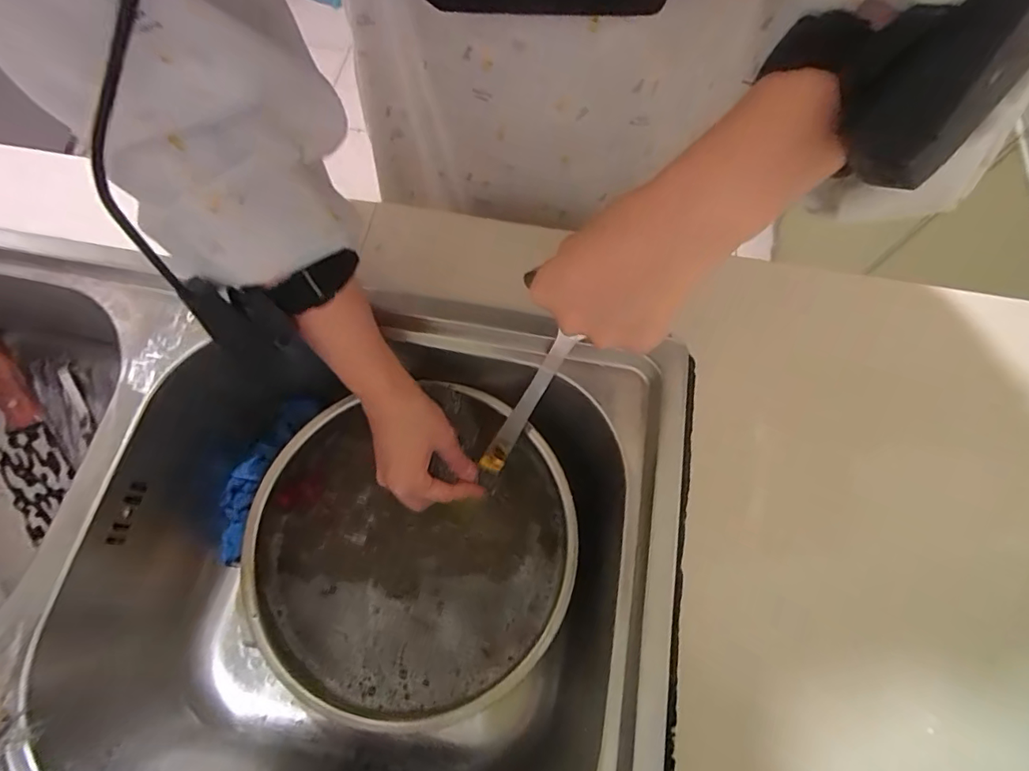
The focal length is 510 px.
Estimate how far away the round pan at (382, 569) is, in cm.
43.5
